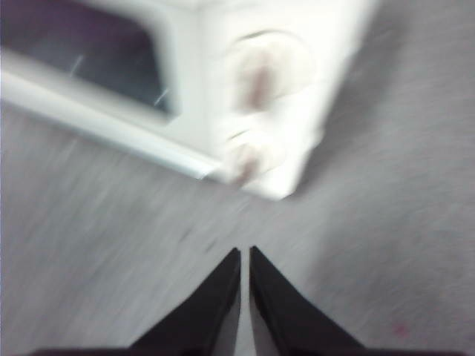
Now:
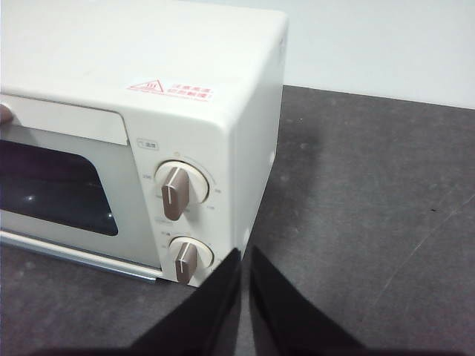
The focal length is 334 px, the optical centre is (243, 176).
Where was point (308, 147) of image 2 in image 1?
[389, 39]
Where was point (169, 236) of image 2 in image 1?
[232, 127]
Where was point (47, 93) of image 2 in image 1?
out of view
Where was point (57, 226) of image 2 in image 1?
[107, 99]
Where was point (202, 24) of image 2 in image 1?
out of view
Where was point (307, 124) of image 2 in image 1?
[392, 9]
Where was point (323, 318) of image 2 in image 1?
on the gripper
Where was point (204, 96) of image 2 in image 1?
out of view
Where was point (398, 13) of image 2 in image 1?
out of view
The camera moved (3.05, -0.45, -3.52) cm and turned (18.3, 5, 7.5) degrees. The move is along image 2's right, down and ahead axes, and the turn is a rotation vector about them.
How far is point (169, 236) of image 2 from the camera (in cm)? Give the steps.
Match in image 1: (232, 127)
Lens distortion: small
Corrected for the turn = (232, 127) rotated by (-18.3, -5, -7.5) degrees = (203, 238)
Shift in x = 203 − 169 = 34 px
Pixels from centre = 203 − 243 = -40 px
Depth = (focal length × move right − pixels from centre × move ahead) ÷ shift = (334 × 3.05 − (-40) × (-3.52)) ÷ 34 = (1018.7 − 140.8) ÷ 34 = 877.9 ÷ 34 = 25.8 cm
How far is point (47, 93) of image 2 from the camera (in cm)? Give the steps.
Match in image 1: out of view, so can't triangulate
Depth ≈ 19.8 cm
